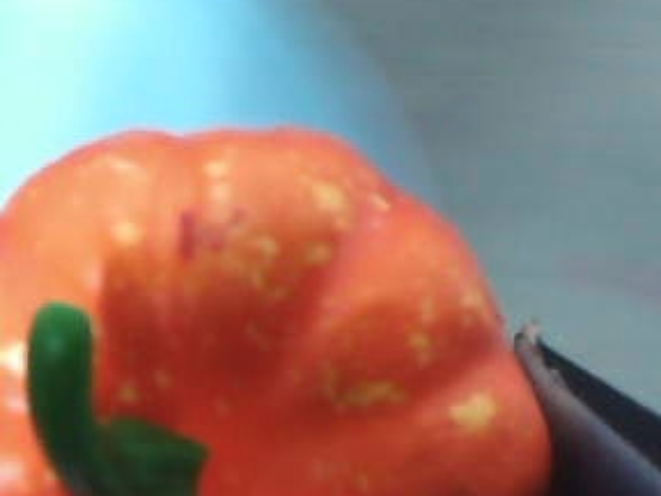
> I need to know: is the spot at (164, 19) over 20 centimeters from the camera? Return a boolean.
True
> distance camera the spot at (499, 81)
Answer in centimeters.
About 29.7 centimeters.
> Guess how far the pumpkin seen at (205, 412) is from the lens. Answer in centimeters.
Its depth is about 10.2 centimeters.
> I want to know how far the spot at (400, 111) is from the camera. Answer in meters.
It's 0.288 meters away.
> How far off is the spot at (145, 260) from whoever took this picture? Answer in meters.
Close to 0.101 meters.
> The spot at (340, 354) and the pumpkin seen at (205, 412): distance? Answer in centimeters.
Roughly 1.4 centimeters.
